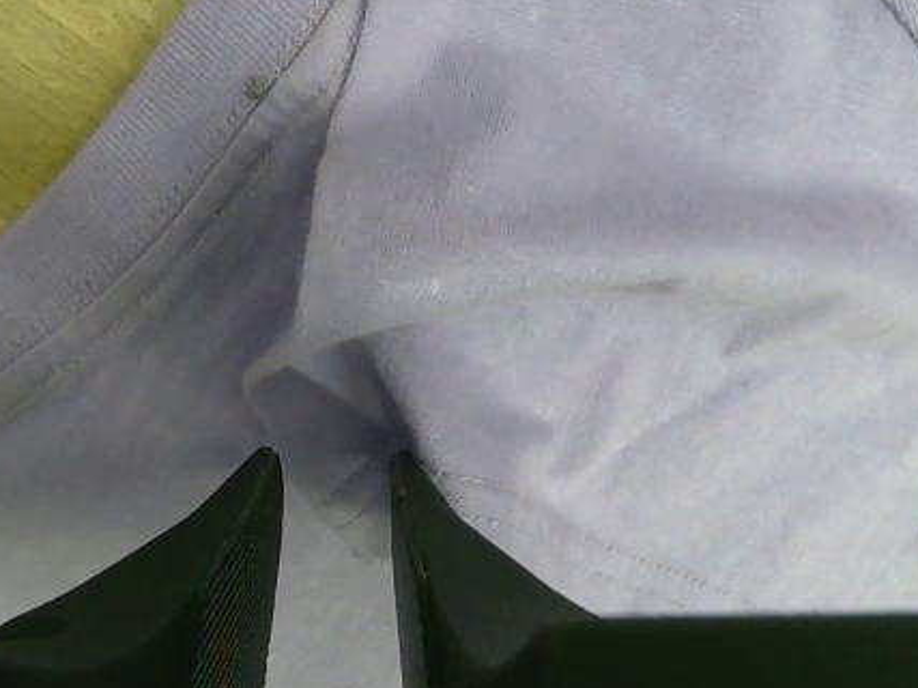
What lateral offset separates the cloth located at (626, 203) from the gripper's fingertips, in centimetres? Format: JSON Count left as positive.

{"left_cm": -5.5}

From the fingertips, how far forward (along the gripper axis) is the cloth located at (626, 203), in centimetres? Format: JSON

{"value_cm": 4.3}

